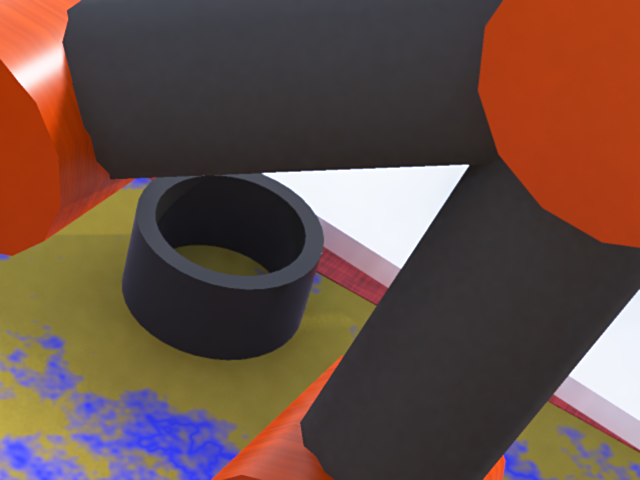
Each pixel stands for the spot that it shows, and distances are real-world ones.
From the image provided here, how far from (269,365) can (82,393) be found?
0.097 metres

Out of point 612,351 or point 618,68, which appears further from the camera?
point 612,351

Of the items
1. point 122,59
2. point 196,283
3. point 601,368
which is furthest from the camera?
point 601,368

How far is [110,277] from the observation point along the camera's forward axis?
0.832m

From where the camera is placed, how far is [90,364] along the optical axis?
0.783 m

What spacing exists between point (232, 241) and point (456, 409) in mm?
365

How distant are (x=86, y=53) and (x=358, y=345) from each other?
0.131 m

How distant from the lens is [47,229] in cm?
54.1

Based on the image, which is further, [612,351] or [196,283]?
[612,351]

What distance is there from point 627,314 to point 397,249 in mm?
128

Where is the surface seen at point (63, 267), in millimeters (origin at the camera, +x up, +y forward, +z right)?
(-14, 830, -130)

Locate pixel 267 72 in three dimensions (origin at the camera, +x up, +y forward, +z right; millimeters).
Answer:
(50, 487, -16)

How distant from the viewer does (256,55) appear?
489 mm

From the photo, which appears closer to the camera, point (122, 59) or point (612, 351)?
point (122, 59)

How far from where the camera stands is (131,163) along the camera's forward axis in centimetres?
53.7

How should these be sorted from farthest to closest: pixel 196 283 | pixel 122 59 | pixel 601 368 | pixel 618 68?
pixel 601 368, pixel 196 283, pixel 122 59, pixel 618 68

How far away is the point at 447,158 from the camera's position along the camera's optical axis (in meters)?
0.478

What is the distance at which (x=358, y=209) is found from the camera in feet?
2.932

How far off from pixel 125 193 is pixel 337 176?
119 millimetres

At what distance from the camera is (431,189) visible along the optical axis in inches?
36.33

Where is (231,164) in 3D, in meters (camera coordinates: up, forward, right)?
(0.024, 0.519, -0.028)

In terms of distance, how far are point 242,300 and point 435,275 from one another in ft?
0.951

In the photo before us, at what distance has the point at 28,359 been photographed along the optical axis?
30.55 inches
